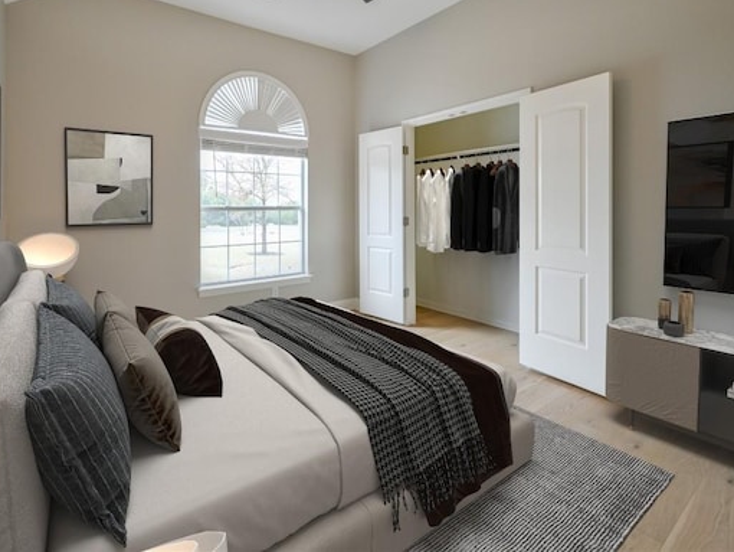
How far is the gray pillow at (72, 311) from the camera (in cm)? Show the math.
Edges: (49, 275), (97, 345)
Physical size ≈ 33.7 cm
Size in pixels = sqrt((97 - 49)^2 + (345 - 275)^2) = 85 px
Focal length ≈ 400 px
Distance from the camera = focal length * physical size / size in pixels = 400 * 33.7 / 85 = 158.6 cm
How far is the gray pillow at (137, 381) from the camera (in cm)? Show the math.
Edges: (117, 312), (169, 451)
Physical size ≈ 43.0 cm
Size in pixels = sqrt((169 - 117)^2 + (451 - 312)^2) = 148 px
Distance from the camera = focal length * physical size / size in pixels = 400 * 43.0 / 148 = 116.2 cm
